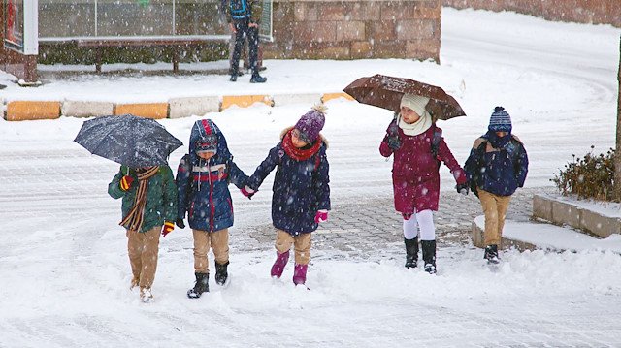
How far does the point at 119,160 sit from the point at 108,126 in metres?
0.69

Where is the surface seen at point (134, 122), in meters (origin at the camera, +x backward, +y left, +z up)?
(-14.81, 1.20, 0.35)

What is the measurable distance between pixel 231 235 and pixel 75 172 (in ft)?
18.6

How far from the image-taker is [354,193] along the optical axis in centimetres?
2369

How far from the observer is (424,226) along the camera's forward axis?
17.0 m

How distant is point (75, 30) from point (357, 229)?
16.8 metres

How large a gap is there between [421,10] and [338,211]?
19.4 meters

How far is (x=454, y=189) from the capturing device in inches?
961

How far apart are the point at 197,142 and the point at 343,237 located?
4892mm

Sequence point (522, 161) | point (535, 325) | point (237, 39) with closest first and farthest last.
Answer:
point (535, 325) < point (522, 161) < point (237, 39)

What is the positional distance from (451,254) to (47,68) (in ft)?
66.1

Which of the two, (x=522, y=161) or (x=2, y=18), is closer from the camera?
(x=522, y=161)

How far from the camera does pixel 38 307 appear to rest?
1484 cm

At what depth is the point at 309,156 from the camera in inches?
608

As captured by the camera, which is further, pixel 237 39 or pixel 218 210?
pixel 237 39

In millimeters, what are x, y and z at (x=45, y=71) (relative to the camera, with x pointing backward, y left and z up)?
(-37151, 4536, 1758)

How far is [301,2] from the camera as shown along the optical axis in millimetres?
39375

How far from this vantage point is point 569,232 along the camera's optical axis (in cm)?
1845

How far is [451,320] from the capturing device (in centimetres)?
1472

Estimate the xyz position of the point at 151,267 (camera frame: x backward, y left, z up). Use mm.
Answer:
(-14993, 1094, -643)

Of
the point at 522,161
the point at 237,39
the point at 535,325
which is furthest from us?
the point at 237,39

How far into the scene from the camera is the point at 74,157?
1047 inches
